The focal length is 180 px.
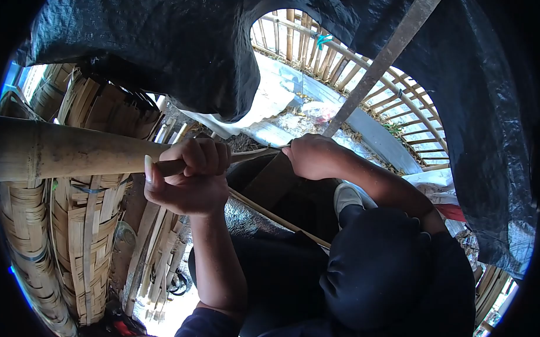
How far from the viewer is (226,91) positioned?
0.521 metres

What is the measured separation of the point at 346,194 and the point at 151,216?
66.6 centimetres

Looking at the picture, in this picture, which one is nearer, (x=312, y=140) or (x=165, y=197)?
(x=165, y=197)

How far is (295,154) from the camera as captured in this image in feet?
1.030

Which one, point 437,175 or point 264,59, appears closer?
point 437,175

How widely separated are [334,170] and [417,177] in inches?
38.54

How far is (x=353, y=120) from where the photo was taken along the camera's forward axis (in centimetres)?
100.0

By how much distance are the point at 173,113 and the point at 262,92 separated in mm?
652

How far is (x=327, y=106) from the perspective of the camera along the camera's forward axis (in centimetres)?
96.0

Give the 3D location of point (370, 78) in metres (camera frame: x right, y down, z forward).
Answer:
(0.341, -0.302, 0.484)

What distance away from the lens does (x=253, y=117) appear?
89.9 centimetres

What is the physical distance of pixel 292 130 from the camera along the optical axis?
1.026m

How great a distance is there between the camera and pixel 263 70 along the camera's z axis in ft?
3.556

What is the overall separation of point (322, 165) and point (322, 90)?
0.908 metres

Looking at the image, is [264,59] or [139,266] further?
[264,59]

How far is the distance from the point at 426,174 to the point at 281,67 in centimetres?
109.8

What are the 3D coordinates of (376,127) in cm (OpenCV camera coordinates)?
(65.9, -25.5, 95.7)

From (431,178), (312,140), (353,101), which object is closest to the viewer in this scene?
(312,140)

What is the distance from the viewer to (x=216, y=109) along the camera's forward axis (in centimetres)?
62.1

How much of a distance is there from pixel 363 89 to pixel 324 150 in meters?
0.452

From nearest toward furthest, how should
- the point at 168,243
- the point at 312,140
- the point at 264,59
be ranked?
the point at 312,140 < the point at 168,243 < the point at 264,59

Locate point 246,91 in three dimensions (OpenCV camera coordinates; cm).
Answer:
(-9.1, -29.7, 64.7)

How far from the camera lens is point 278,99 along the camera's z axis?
1.060m
